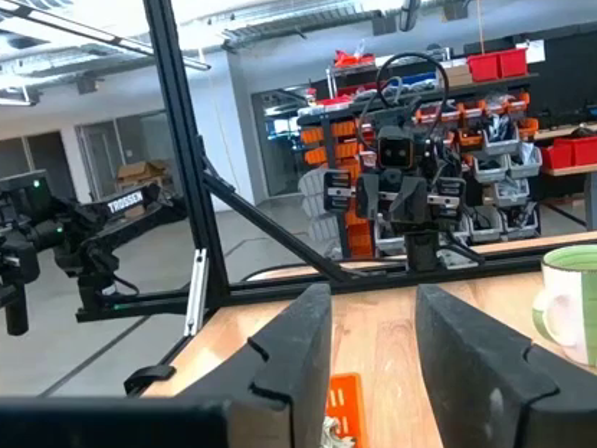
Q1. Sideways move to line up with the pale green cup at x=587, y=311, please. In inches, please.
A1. 9.1 inches to the right.

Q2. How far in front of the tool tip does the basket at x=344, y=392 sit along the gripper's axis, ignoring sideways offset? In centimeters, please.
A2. Around 23.1 centimeters to go.

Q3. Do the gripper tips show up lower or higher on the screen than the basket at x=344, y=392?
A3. In the photo, the gripper tips appear higher than the basket at x=344, y=392.

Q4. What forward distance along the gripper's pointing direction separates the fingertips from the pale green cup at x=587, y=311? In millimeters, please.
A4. 279 millimeters ahead.

